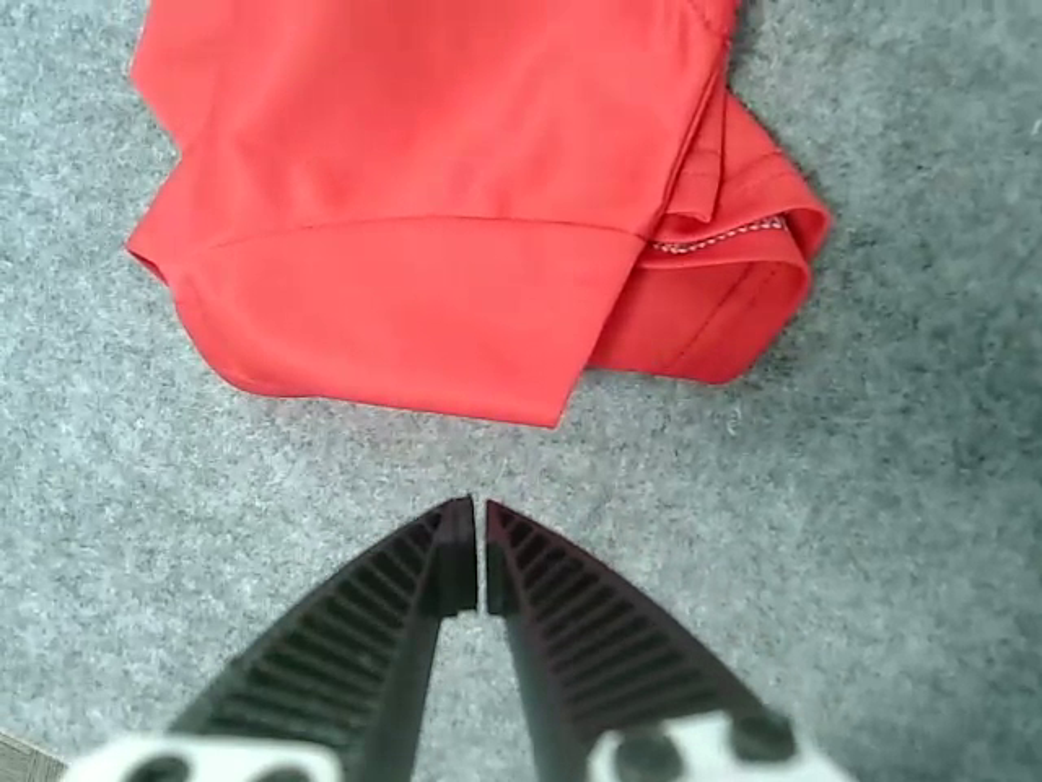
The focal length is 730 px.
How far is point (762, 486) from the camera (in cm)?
20.7
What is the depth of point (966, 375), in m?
0.20
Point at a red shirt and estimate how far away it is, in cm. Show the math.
Pixel: (442, 196)
Opposite edges: (147, 213), (826, 213)
Size in pixels = 826 - 147 = 679 px
Real size ≈ 18.6 cm
Distance from the camera = focal length × real size / size in pixels = 730 × 18.6 / 679 = 20.0 cm
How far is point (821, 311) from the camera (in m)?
0.20
